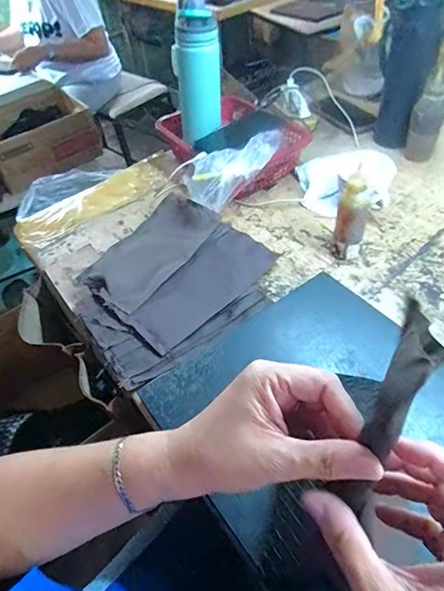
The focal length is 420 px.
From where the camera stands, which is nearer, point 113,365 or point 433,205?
point 113,365

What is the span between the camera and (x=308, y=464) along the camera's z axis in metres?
0.221

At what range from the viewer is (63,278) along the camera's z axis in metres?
0.659

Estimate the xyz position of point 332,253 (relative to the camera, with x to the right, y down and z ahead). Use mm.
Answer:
(169, -64, 644)

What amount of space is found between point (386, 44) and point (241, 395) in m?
0.785

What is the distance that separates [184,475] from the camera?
24.9 cm

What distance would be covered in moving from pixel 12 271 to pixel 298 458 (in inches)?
76.10

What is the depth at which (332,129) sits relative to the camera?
35.58 inches

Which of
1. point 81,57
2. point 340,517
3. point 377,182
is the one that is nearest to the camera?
point 340,517

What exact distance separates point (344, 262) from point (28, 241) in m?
0.536

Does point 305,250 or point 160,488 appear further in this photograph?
point 305,250

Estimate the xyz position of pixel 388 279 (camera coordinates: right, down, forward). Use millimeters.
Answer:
(239, -24, 605)

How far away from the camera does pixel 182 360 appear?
53.0cm

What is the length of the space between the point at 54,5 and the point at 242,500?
1.942m

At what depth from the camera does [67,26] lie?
168.6cm

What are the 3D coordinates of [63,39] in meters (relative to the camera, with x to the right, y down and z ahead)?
(-0.636, -1.033, 1.697)

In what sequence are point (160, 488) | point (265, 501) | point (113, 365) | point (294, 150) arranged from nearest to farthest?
point (160, 488) → point (265, 501) → point (113, 365) → point (294, 150)

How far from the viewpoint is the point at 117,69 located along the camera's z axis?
1.962 metres

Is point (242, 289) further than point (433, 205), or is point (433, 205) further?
point (433, 205)

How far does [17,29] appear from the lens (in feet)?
6.181

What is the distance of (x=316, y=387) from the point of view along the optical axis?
0.781 ft

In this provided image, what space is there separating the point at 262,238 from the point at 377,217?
195mm
